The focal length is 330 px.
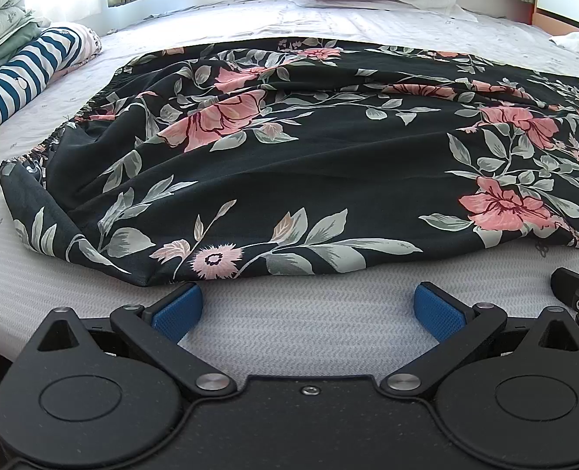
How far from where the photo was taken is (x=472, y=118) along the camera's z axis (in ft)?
0.87

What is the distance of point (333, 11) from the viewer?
0.92 m

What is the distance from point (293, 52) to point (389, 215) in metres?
0.38

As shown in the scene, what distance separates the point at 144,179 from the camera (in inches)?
8.42

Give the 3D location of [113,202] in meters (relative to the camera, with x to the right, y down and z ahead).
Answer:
(-0.121, -0.020, 0.200)

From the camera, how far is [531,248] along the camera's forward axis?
15.9 centimetres

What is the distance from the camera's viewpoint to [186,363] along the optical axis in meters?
0.07

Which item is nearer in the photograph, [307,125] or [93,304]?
[93,304]

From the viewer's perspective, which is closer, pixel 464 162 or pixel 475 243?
pixel 475 243

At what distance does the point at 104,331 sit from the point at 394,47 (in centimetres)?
56.6

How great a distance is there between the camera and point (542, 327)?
0.07m

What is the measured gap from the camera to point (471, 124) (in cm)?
25.8

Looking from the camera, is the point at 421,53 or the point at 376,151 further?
the point at 421,53

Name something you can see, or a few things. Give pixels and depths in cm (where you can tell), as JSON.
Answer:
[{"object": "pale patterned sheet", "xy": [311, 326], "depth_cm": 14.0}, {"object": "striped cloth", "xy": [28, 64]}]

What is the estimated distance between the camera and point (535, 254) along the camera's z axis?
0.510 feet

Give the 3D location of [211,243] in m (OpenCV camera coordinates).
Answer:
(-0.042, 0.005, 0.173)

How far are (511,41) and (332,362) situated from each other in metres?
1.05

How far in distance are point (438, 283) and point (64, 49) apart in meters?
0.95
